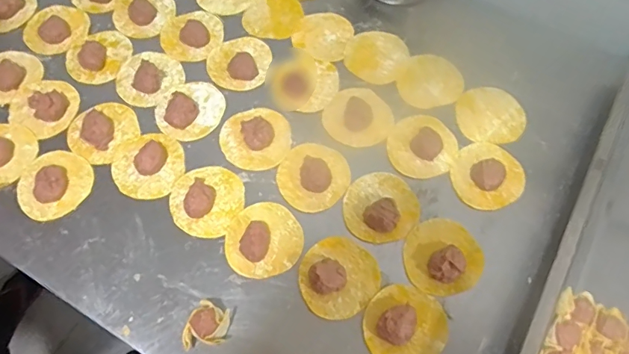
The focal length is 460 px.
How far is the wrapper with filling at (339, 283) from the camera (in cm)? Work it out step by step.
Edges: (338, 236), (338, 320)
True size ≈ 8.7 cm
Apparent size = 320 - 236 = 84 px
Depth = focal length · true size / apparent size = 460 · 8.7 / 84 = 47.6 cm
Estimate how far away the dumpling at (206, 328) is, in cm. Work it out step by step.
Edges: (207, 299), (207, 344)
True size ≈ 4.3 cm
Apparent size = 344 - 299 = 45 px
Depth = focal length · true size / apparent size = 460 · 4.3 / 45 = 44.0 cm
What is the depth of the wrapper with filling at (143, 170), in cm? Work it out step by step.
Edges: (110, 167), (185, 167)
True size ≈ 8.6 cm
Apparent size = 185 - 110 = 75 px
Depth = focal length · true size / apparent size = 460 · 8.6 / 75 = 52.7 cm
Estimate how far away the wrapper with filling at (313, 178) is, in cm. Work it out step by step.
Edges: (275, 178), (351, 178)
True size ≈ 8.5 cm
Apparent size = 351 - 275 = 76 px
Depth = focal length · true size / apparent size = 460 · 8.5 / 76 = 51.4 cm
